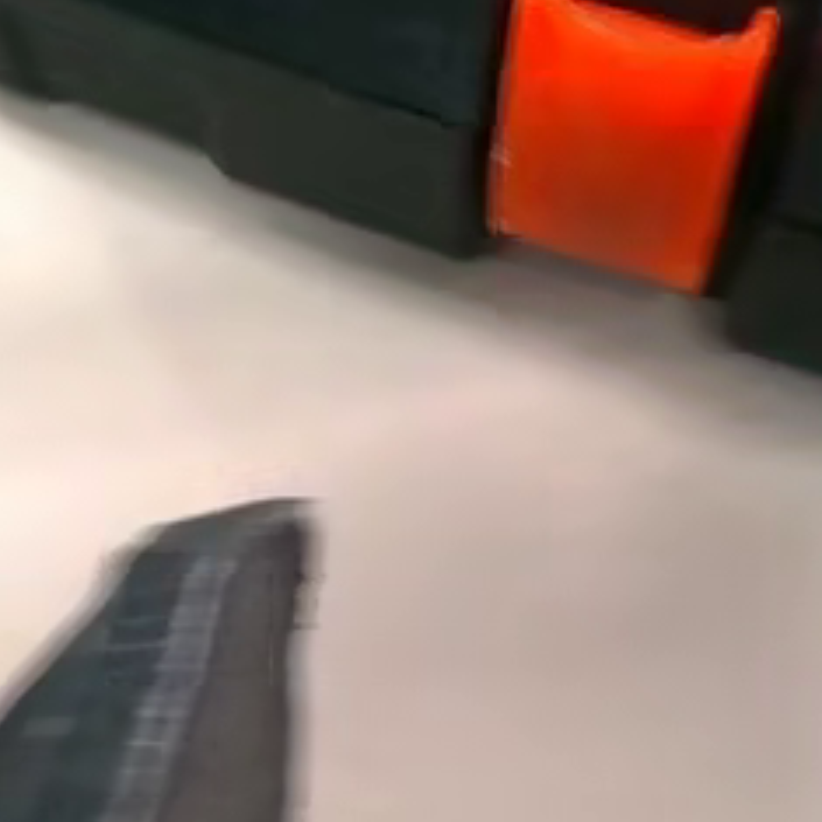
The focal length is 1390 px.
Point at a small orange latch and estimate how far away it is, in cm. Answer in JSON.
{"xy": [627, 106], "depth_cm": 15.2}
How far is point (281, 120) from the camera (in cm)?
17.6
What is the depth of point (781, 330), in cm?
17.6
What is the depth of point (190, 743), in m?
0.070
